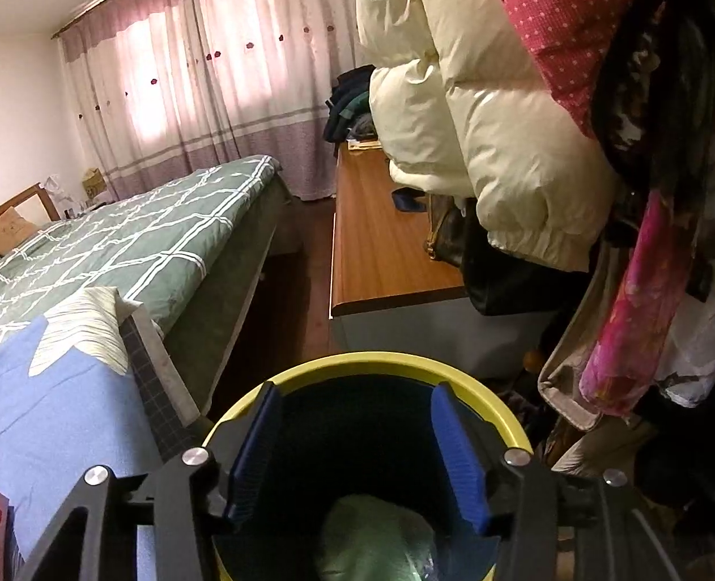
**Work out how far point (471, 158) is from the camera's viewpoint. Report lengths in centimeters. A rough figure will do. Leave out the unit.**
22

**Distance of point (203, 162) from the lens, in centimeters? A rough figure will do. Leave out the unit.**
269

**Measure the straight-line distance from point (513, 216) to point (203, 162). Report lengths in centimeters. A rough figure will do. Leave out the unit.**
306

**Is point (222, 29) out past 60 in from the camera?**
Yep

